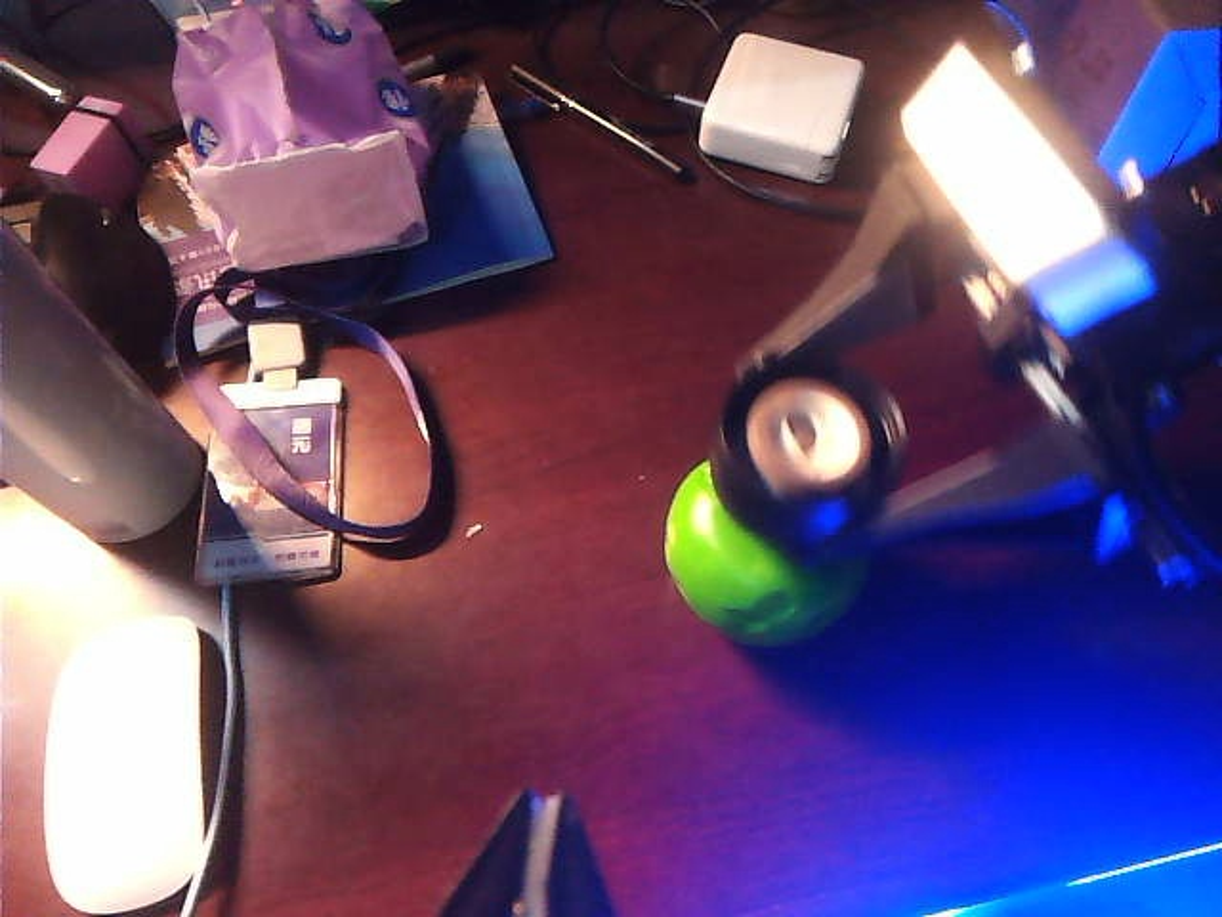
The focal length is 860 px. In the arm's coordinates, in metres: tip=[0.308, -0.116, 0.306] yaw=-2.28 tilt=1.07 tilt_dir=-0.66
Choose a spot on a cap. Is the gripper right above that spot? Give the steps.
Cap: at (808, 446)
Spot straight below the gripper: below the picture
Offset right in the picture ≈ 0.055 m
Offset up in the picture ≈ 0.140 m
Picture right, in the arm's axes = (cos(yaw), sin(yaw)) = (cos(-2.28), sin(-2.28)) = (-0.651, -0.759)
Picture up, in the arm's axes = (-sin(yaw), cos(yaw)) = (0.759, -0.651)
Move = offset right × picture right + offset up × picture up = 0.055 × (-0.651, -0.759) + 0.140 × (0.759, -0.651) = (0.070, -0.133) m
New position = tip + move = (0.308, -0.116) + (0.070, -0.133) = (0.378, -0.249) m
Distance to move = √(0.070² + (-0.133)²) = 0.150 m
Lined up (within 0.02 m)? 0.150 ≥ 0.02, so no
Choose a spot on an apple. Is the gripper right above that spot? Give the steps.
Apple: at (755, 568)
Spot straight below the gripper: below the picture
Offset right in the picture ≈ 0.039 m
Offset up in the picture ≈ 0.116 m
Picture right, in the arm's axes = (cos(yaw), sin(yaw)) = (cos(-2.28), sin(-2.28)) = (-0.651, -0.759)
Picture up, in the arm's axes = (-sin(yaw), cos(yaw)) = (0.759, -0.651)
Move = offset right × picture right + offset up × picture up = 0.039 × (-0.651, -0.759) + 0.116 × (0.759, -0.651) = (0.063, -0.105) m
New position = tip + move = (0.308, -0.116) + (0.063, -0.105) = (0.371, -0.221) m
Distance to move = √(0.063² + (-0.105)²) = 0.122 m
Lined up (within 0.02 m)? 0.122 ≥ 0.02, so no
